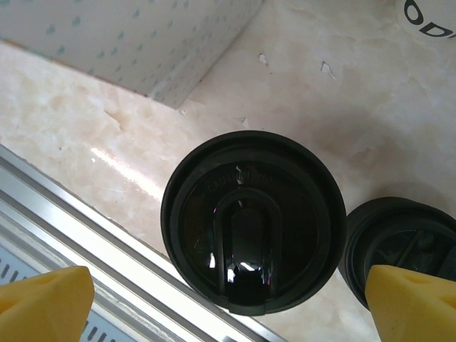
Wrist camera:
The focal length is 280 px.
Prompt: Which side edge of the image does the takeout coffee at [249, 221] fail to be nearer to than the aluminium rail at [85, 235], right or left?
[a] right [b] left
Response: [b]

Prompt: Reading the image from its right edge, does the aluminium rail at [85, 235] come later than the takeout coffee at [249, 221]?
[a] yes [b] no
Response: [a]

Prompt: Does the takeout coffee at [249, 221] fall short of being as far from the camera as the aluminium rail at [85, 235]?
[a] no [b] yes
Response: [b]

Prompt: If a radar at the camera scanned the scene, which of the takeout coffee at [249, 221] or the aluminium rail at [85, 235] would give the longer echo delay?
[a] the takeout coffee [b] the aluminium rail
Response: [b]

